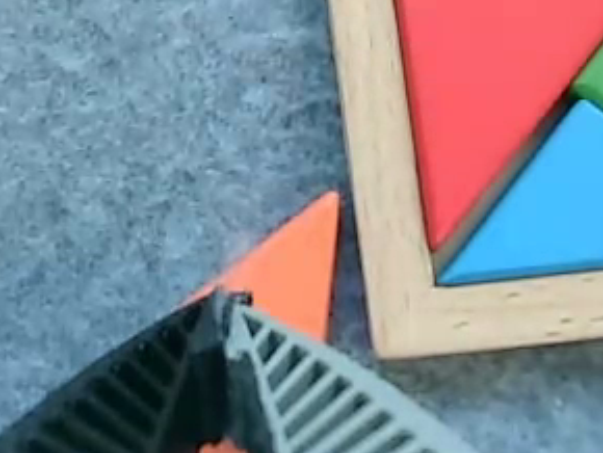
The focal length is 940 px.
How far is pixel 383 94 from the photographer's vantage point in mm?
138

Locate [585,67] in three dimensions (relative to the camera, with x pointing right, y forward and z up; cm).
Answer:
(4.1, 13.7, 2.3)

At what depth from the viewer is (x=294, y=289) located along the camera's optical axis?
13.3cm

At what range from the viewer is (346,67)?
139 millimetres

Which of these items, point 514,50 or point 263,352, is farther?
point 514,50

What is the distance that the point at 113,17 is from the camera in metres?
0.149

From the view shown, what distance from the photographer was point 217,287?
0.131m

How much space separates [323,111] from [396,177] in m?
0.018

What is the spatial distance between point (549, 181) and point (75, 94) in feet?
0.242

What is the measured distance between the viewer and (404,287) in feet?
0.441

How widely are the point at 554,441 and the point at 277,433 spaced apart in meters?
0.057

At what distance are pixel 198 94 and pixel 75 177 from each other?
2.3 cm

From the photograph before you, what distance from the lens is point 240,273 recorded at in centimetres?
13.5

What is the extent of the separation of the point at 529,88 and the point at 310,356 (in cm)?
5.4

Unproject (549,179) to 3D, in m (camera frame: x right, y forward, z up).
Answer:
(0.035, 0.135, 0.007)

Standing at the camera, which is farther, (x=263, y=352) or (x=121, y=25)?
(x=121, y=25)

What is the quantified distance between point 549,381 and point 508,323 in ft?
0.045

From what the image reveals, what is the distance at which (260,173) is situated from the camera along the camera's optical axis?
146 millimetres

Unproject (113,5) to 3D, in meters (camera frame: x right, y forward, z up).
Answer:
(-0.030, 0.150, 0.036)

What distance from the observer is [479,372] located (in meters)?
0.141
